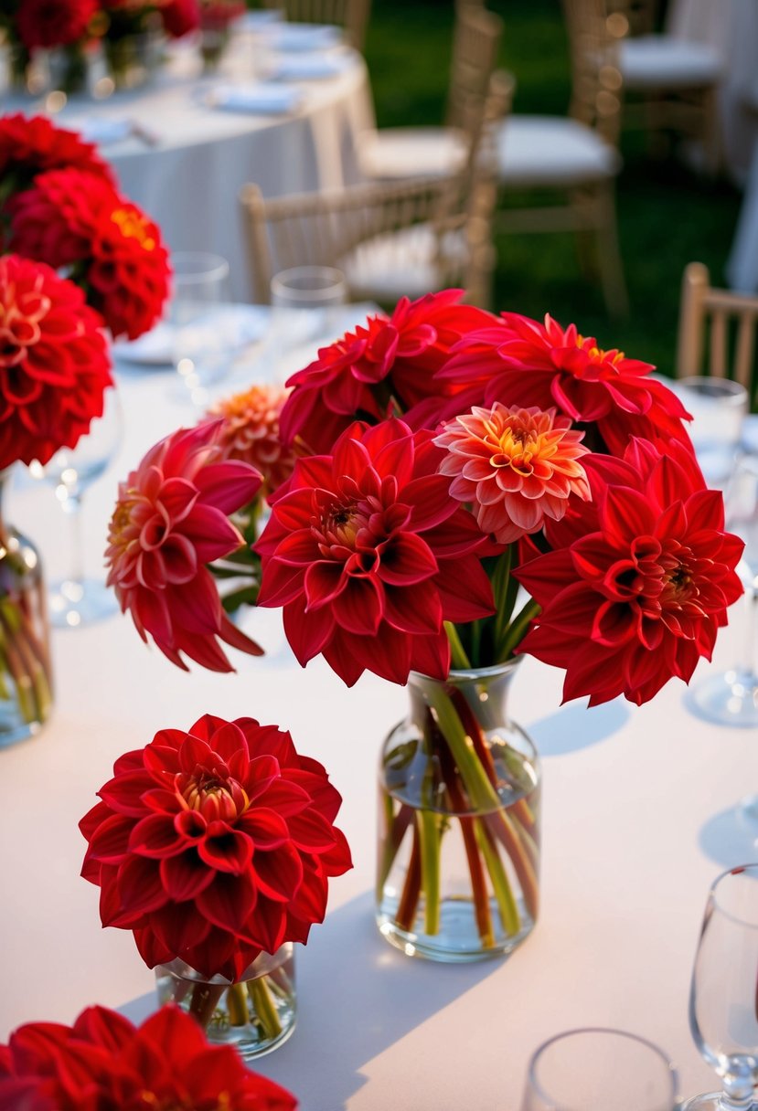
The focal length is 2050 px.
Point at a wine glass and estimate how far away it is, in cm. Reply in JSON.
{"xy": [70, 493], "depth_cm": 152.6}
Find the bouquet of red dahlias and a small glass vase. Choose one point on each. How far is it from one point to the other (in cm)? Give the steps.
Bouquet of red dahlias: at (488, 574), depth ≈ 107.8 cm
Small glass vase: at (459, 820), depth ≈ 114.3 cm
Difference in the image plane ≈ 13.9 cm
Depth difference = 114.3 − 107.8 = 6.5 cm
Total distance = √(difference in the image plane² + depth difference²) = √(13.9² + 6.5²) = 15.3 cm
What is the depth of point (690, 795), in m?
1.33
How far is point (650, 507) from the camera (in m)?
1.01
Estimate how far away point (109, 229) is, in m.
1.41
